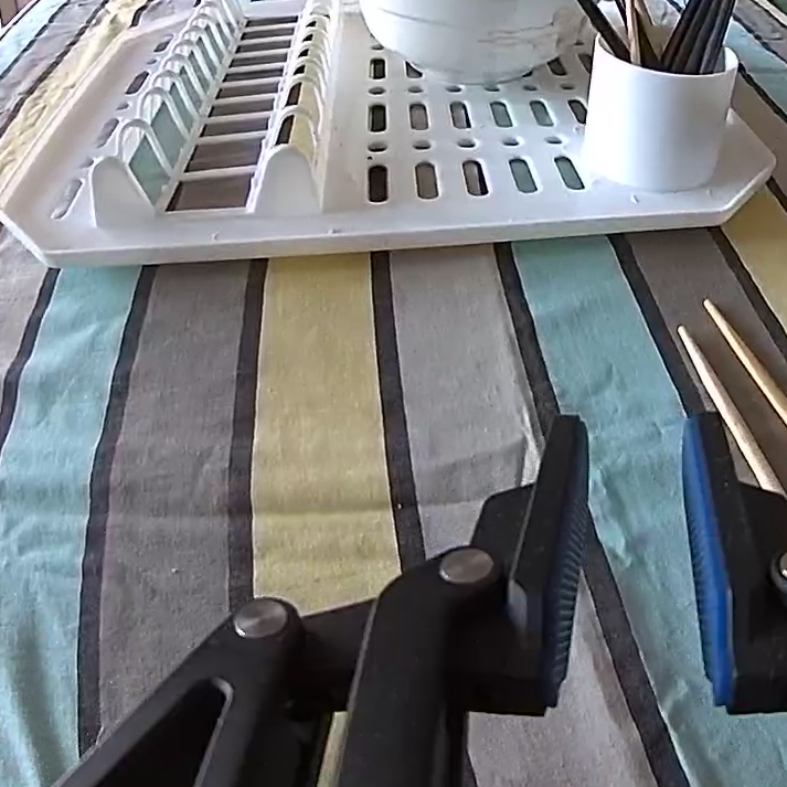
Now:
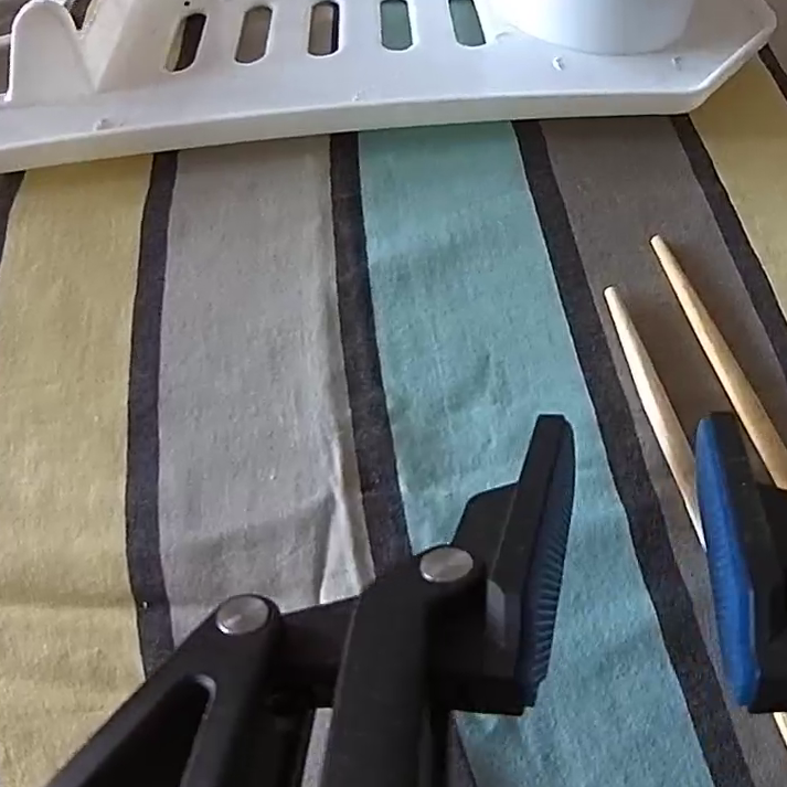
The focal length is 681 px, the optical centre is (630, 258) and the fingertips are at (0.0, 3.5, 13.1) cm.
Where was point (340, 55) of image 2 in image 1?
[491, 196]
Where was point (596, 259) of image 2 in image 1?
[670, 313]
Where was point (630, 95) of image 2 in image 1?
[682, 215]
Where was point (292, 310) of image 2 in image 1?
[487, 343]
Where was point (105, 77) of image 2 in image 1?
[325, 202]
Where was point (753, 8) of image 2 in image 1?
[759, 153]
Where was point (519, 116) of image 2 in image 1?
[612, 231]
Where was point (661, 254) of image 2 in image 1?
[710, 310]
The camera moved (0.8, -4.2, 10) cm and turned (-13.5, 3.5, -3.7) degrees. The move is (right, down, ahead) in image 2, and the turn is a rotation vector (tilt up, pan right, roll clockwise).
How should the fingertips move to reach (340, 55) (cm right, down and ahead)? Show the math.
In image 1: (491, 196)
Lens distortion: too large to triangulate
Depth by eye ≈ 17.7 cm
Right of the camera ≈ -8.4 cm
Down from the camera ≈ -5.8 cm
Offset = (right, down, depth) - fingertips = (-8.4, -5.8, 17.7) - (0.0, 3.5, 13.1) = (-8.4, -9.3, 4.6) cm
Would closing now pinch that exact spot? no
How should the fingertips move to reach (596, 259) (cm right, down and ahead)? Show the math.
In image 1: (670, 313)
Lens distortion: small
Without the rotation = (670, 313) rotated by (13.5, -3.5, 3.7) degrees = (630, 153)
Shift in y = 153 - 259 = -106 px
Pixels from centre = 153 - 258 = -105 px
Depth = (focal length * move down - pixels from centre * move ahead) / shift = (681 * (-4.2) - (-105) * 10) / (-106) = (-2860.2 - (-1050)) / (-106) = -1810.2 / (-106) = 17.1 cm
Right of the camera = (x - centre x) * depth / focal length = (596 - 630) * 17.1 / 681 = -0.9 cm
Down from the camera = (y - centre y) * depth / focal length = (259 - 258) * 17.1 / 681 = 0.0 cm
Offset = (right, down, depth) - fingertips = (-0.9, 0.0, 17.1) - (0.0, 3.5, 13.1) = (-0.9, -3.5, 4.0) cm
Would closing now pinch that exact spot? no
